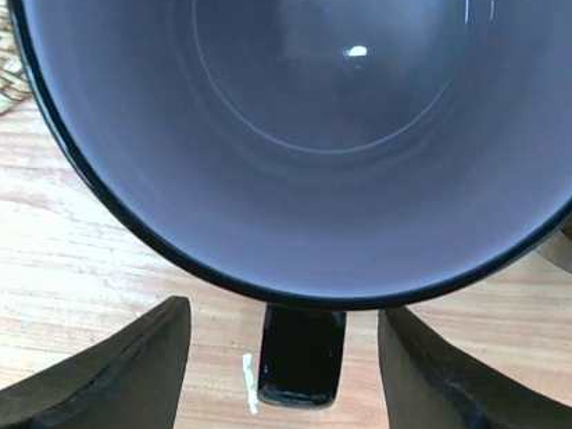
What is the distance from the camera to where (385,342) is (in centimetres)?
13.3

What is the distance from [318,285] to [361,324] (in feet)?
0.361

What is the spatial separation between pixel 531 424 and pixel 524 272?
128 millimetres

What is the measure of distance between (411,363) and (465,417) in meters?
0.031

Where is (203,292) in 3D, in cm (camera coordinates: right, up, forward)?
(-2.8, -2.7, 18.6)

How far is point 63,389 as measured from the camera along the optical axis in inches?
3.30

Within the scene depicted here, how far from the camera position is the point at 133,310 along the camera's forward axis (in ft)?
0.621

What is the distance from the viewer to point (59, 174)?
0.576 ft

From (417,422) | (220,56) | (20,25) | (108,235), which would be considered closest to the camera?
(20,25)

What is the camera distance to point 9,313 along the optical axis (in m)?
0.191

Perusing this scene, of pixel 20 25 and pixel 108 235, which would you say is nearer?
pixel 20 25

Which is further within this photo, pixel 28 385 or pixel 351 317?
pixel 351 317

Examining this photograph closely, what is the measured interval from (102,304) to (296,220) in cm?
11.9

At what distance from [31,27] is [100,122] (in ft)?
0.050

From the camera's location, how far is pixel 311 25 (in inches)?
5.97

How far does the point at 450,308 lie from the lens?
0.608 feet

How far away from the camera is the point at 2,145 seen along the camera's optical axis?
0.173 meters

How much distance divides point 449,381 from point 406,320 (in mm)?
37

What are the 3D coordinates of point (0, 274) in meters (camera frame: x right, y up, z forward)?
(-0.098, -0.021, 0.187)

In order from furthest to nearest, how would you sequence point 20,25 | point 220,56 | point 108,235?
point 108,235, point 220,56, point 20,25

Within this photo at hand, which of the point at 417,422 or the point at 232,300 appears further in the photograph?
the point at 232,300

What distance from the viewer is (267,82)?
6.08 inches

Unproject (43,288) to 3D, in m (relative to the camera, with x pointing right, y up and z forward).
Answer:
(-0.084, -0.026, 0.188)
